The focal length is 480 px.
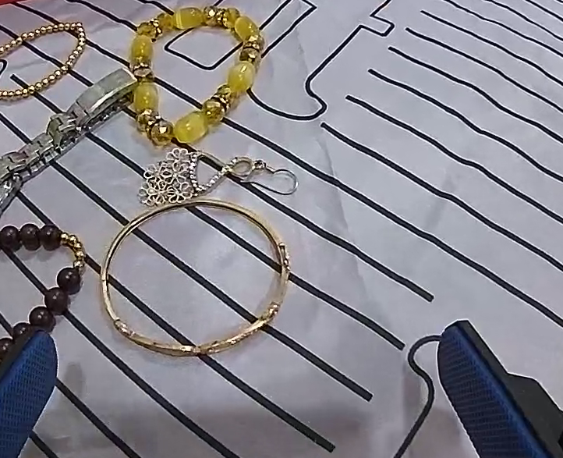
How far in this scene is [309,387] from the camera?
0.14m

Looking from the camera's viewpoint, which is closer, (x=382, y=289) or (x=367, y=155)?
(x=382, y=289)

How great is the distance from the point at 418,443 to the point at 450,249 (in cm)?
6.5

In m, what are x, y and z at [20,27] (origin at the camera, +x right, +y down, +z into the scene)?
(-0.138, -0.106, 0.214)

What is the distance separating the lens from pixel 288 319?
147 mm

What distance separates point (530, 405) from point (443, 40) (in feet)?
0.59

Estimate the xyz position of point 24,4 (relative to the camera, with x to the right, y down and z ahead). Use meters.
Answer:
(-0.145, -0.127, 0.226)

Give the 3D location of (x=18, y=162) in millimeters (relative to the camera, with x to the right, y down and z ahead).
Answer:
(-103, -25, 169)

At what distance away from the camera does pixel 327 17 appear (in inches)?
8.40

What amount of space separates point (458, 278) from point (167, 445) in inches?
4.11

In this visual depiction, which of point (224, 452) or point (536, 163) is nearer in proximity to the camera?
point (224, 452)

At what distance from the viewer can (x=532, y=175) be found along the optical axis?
171mm

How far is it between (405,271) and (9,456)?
125mm

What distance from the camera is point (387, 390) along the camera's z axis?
5.35 inches

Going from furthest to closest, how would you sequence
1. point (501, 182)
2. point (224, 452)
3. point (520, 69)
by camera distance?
point (520, 69)
point (501, 182)
point (224, 452)

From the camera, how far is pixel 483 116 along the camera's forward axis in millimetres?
185

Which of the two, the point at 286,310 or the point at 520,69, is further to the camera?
the point at 520,69

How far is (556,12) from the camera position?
0.22 metres

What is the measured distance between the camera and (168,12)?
0.703 feet

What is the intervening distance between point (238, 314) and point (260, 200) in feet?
0.14

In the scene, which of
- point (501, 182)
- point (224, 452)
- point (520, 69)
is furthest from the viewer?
point (520, 69)

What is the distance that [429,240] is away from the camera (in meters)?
0.16

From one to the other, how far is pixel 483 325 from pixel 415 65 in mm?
115
